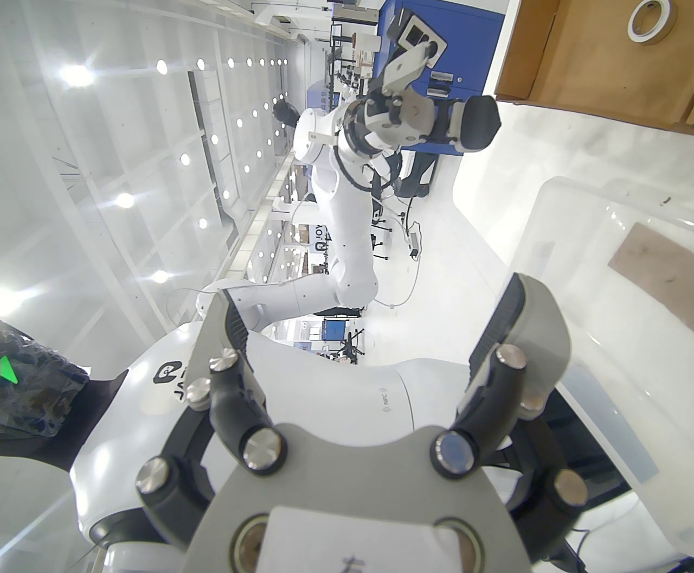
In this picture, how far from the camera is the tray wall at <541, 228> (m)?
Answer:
0.39
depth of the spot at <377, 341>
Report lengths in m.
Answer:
3.80
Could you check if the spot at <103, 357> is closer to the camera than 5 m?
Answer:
yes
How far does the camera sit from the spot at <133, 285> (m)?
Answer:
3.09
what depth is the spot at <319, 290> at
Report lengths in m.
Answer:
0.55
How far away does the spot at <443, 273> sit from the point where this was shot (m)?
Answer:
2.15
